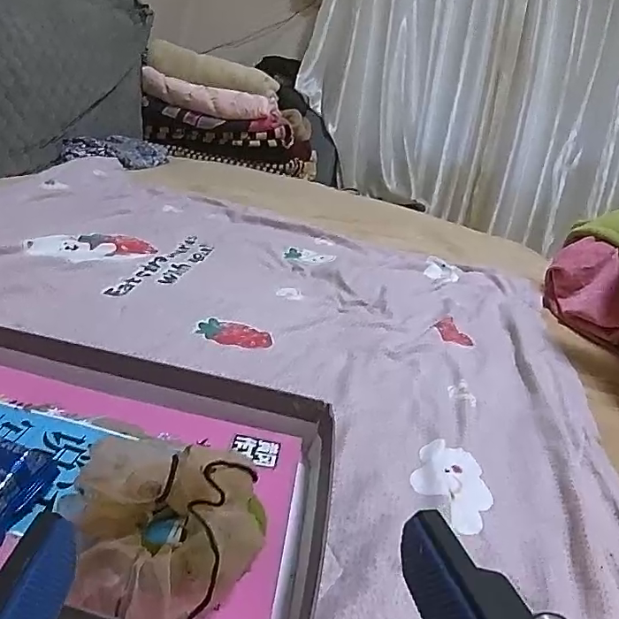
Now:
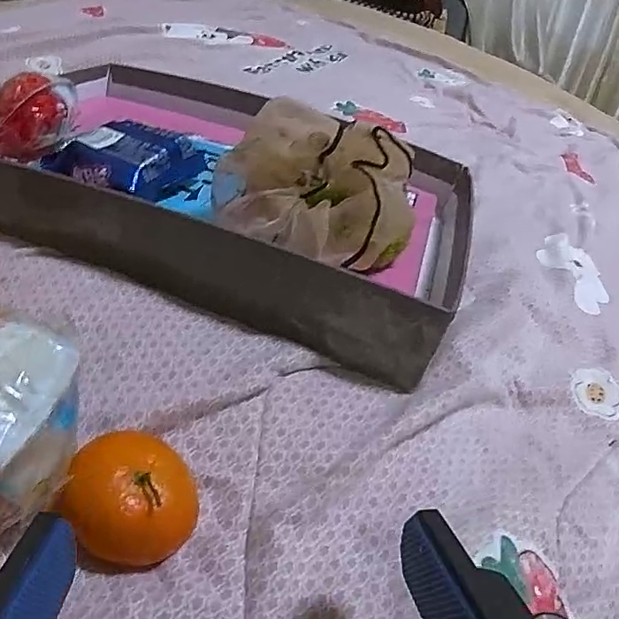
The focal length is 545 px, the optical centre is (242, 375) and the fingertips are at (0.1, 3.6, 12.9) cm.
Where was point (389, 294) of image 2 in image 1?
out of view
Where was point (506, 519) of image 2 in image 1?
out of view
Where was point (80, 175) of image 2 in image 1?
out of view
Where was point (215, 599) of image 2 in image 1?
out of view
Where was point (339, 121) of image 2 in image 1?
[172, 447]
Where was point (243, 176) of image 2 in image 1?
[82, 524]
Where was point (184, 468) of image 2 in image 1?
out of view
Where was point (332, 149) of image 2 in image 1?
[167, 492]
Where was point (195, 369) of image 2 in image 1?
out of view
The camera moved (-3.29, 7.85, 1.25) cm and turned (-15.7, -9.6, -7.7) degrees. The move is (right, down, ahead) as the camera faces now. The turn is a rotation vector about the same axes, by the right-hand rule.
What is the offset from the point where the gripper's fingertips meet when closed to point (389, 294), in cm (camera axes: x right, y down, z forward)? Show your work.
Same point in image 1: out of view, so can't triangulate
Estimated depth ≈ 18.5 cm
Right of the camera ≈ 5.2 cm
Down from the camera ≈ -2.8 cm
Offset = (right, down, depth) − fingertips = (5.2, -2.8, 18.5) − (0.1, 3.6, 12.9) = (5.1, -6.4, 5.6) cm
Would the fingertips close on that exact spot? no
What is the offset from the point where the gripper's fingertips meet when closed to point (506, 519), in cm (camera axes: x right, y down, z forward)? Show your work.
Same point in image 1: out of view, so can't triangulate
Estimated depth ≈ 15.7 cm
Right of the camera ≈ 8.5 cm
Down from the camera ≈ 4.6 cm
Offset = (right, down, depth) − fingertips = (8.5, 4.6, 15.7) − (0.1, 3.6, 12.9) = (8.4, 1.0, 2.8) cm
Would the fingertips close on that exact spot? no
